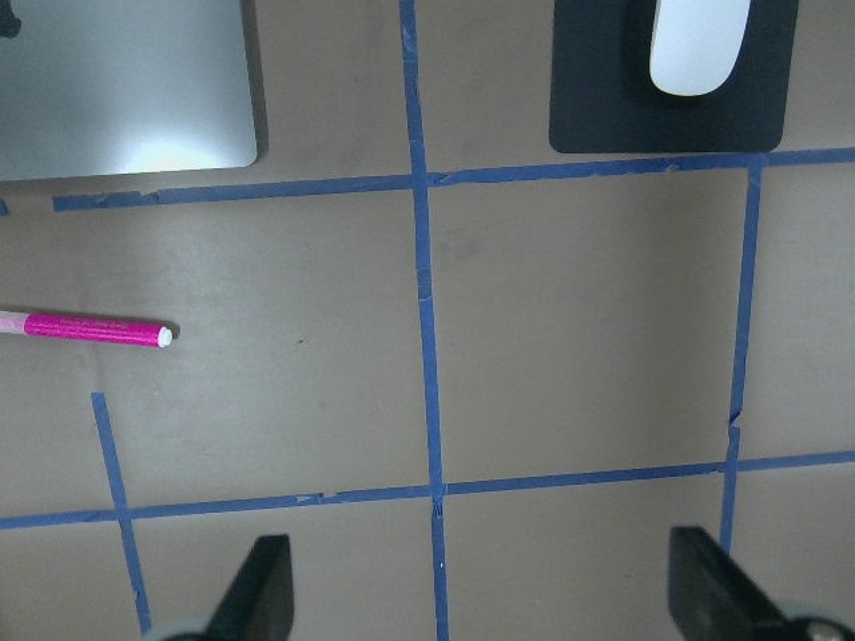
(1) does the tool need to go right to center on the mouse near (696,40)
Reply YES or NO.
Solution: YES
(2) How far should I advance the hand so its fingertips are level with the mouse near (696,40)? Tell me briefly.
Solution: Around 0.255 m to go.
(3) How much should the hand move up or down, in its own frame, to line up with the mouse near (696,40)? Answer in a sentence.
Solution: Shift 0.216 m up.
